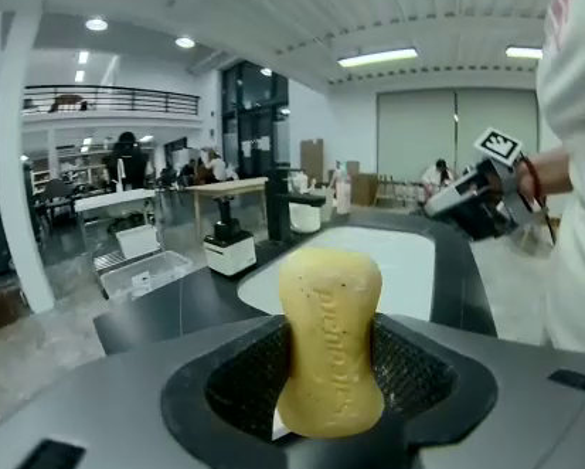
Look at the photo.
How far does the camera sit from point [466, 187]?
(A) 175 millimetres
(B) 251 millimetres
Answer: (B)
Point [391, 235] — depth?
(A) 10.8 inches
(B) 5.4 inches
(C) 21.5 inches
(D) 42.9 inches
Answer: (C)
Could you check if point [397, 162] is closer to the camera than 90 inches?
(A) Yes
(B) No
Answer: (B)
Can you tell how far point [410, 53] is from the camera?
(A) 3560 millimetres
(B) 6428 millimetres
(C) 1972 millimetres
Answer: (C)
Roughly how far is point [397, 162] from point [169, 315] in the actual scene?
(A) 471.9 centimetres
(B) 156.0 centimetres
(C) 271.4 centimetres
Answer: (A)
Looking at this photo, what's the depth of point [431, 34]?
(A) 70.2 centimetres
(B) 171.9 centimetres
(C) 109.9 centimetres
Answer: (B)
